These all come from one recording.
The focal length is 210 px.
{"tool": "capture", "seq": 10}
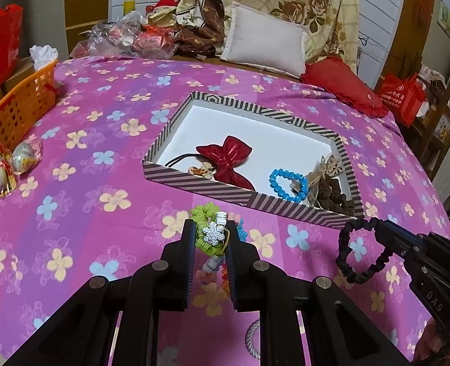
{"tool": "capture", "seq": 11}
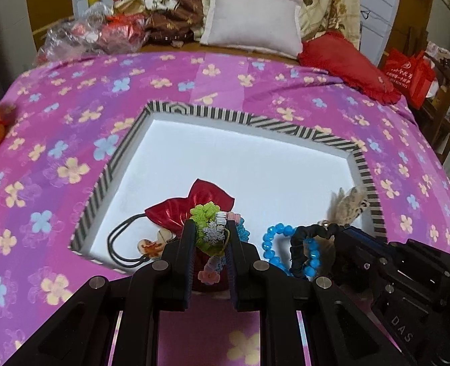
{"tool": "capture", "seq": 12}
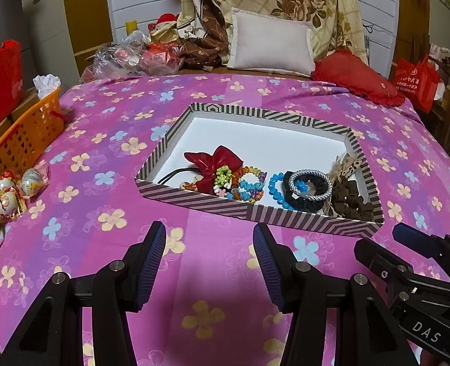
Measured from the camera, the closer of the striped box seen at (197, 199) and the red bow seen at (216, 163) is the striped box.
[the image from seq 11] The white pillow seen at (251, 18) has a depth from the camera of 600 mm.
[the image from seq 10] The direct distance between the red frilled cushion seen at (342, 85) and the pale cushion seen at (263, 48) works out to 382 mm.
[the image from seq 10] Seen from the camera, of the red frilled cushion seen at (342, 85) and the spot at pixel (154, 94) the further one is the red frilled cushion seen at (342, 85).
